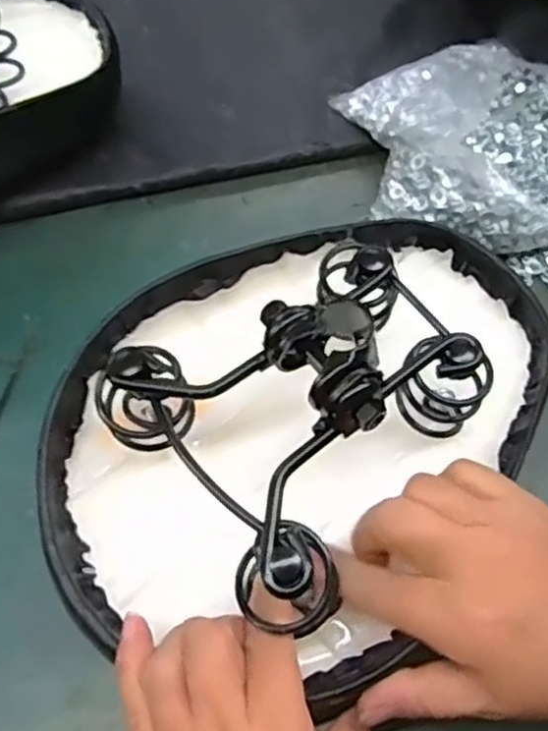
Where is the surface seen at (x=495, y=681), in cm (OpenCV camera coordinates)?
(9.0, 12.6, 29.2)

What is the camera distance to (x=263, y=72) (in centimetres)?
56.9

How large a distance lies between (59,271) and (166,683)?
0.960 ft

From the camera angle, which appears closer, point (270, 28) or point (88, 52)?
point (88, 52)

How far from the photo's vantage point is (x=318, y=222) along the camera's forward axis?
518 millimetres

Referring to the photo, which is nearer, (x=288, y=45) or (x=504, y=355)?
(x=504, y=355)

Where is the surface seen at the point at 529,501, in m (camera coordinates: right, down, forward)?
(0.114, 0.060, 0.319)

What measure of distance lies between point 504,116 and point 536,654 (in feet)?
1.31

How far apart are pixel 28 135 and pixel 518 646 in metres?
0.43

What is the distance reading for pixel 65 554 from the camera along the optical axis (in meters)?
0.35

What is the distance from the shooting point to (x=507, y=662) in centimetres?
28.8

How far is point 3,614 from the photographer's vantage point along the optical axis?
0.41m

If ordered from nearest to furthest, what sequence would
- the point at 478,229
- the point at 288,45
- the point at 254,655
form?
the point at 254,655
the point at 478,229
the point at 288,45

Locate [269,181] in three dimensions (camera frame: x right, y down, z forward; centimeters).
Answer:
(-0.2, -13.8, 53.2)

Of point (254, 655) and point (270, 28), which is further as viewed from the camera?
point (270, 28)

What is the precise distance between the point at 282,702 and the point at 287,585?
4.7 centimetres

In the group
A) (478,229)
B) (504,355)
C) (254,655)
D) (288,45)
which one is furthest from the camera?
(288,45)

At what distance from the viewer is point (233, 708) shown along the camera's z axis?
29.4 centimetres

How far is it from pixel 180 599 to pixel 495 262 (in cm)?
25.2

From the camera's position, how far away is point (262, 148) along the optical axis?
0.53 m

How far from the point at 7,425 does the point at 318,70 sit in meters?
0.35

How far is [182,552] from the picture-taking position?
0.36 m

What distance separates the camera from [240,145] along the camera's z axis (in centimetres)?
53.1
